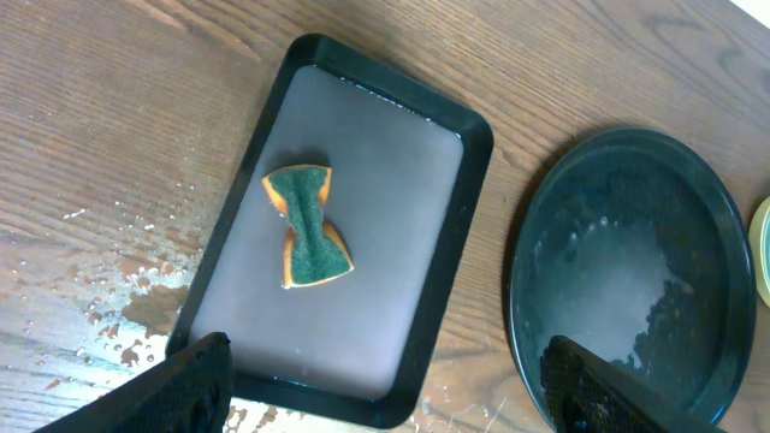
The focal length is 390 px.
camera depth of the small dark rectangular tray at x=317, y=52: 31.8 centimetres
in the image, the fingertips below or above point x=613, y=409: Above
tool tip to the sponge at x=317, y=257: 20.8 centimetres
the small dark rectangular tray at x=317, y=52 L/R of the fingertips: Left
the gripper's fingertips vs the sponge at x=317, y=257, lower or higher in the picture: Lower
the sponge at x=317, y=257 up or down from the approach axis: Down
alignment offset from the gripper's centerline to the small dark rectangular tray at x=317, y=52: Left by 5.8 centimetres and up by 5.3 centimetres
